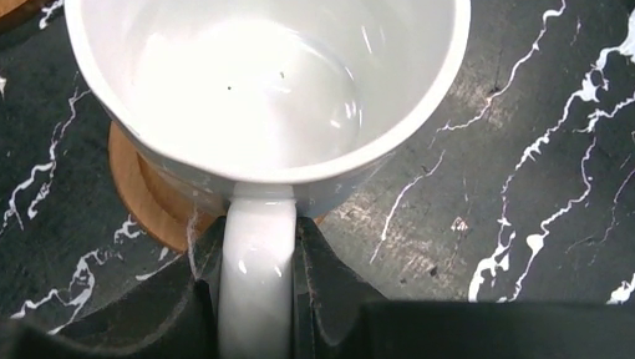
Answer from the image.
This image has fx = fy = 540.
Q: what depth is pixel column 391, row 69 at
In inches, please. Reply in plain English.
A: Close to 5.9 inches.
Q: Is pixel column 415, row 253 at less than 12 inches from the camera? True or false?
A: True.
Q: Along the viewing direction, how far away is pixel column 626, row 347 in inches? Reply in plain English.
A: 1.3 inches.
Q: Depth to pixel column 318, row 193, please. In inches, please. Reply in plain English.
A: That's 4.9 inches.
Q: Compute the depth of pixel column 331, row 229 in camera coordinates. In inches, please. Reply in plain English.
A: It's roughly 8.3 inches from the lens.
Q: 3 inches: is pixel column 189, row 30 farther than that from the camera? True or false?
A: True.
